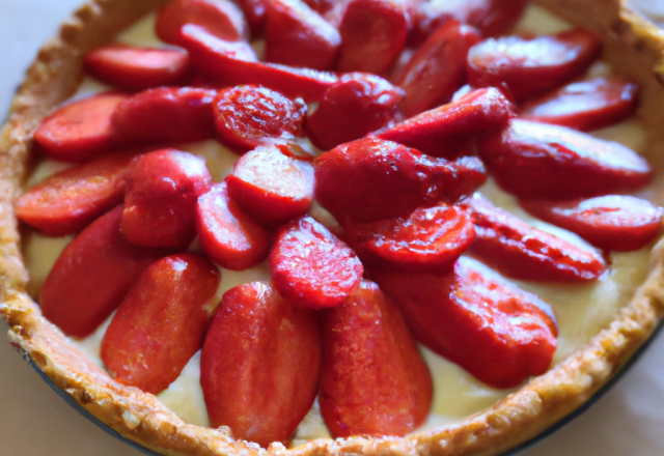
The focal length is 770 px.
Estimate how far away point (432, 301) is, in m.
0.193
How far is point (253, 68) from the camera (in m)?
0.228
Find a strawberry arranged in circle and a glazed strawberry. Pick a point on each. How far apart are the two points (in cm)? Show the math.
Strawberry arranged in circle: pixel (260, 365), depth ≈ 18.8 cm
Glazed strawberry: pixel (476, 321), depth ≈ 18.9 cm
Offset across the image ≈ 5.4 cm
Depth offset = 18.9 − 18.8 = 0.1 cm
Straight-line distance = √(offset across the image² + depth offset²) = √(5.4² + 0.1²) = 5.4 cm
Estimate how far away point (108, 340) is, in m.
0.202
